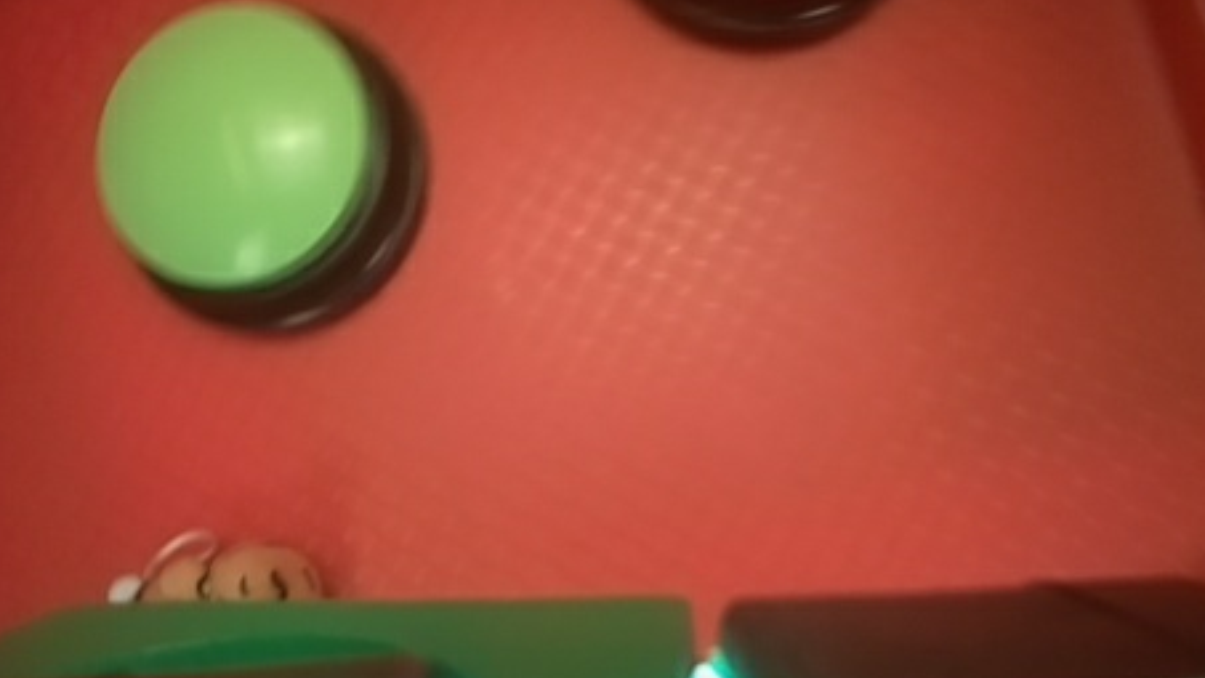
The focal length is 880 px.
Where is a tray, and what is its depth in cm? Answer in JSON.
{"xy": [932, 299], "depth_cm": 23.8}
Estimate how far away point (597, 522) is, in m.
0.243
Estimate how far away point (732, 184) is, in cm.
24.3
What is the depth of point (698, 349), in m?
0.242
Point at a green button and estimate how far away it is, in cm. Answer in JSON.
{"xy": [235, 144], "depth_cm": 21.6}
